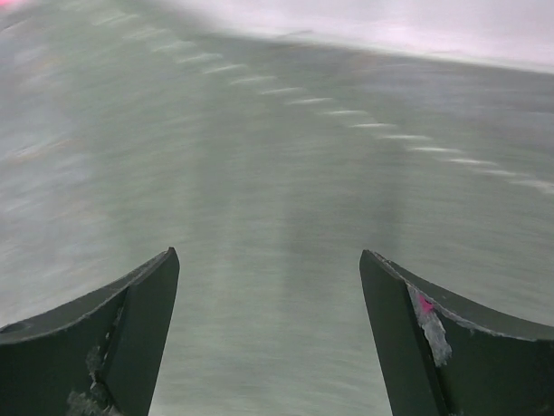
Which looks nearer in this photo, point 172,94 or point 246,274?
point 246,274

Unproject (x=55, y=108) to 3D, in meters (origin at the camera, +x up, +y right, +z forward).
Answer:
(0.079, -0.175, 0.277)

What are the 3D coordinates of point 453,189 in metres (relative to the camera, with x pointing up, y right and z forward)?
(0.012, 0.113, 0.228)

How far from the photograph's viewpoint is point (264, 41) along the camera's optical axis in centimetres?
26.0

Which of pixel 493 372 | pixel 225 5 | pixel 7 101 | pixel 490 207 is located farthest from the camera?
pixel 7 101

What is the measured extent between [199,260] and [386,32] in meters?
0.203

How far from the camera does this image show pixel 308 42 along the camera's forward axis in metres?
0.255

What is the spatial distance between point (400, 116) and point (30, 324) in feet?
0.755

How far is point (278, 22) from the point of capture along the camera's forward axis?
10.07 inches

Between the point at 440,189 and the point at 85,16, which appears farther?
the point at 85,16

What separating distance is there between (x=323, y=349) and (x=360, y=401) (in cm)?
3.8

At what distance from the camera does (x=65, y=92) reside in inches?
10.92

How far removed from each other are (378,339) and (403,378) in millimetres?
24

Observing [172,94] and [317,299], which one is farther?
[172,94]

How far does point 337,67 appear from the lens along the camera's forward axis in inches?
9.84

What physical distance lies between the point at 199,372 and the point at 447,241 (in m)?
0.182

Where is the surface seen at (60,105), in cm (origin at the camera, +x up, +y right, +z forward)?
(8.1, -17.2, 27.7)

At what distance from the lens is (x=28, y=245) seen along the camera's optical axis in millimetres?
264

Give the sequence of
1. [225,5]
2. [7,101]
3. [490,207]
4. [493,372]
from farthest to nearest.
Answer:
[7,101], [225,5], [490,207], [493,372]

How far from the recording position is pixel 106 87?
0.273m

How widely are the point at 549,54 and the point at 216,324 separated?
280 mm

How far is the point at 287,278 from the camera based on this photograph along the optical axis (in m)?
0.233

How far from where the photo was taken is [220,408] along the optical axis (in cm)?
22.7
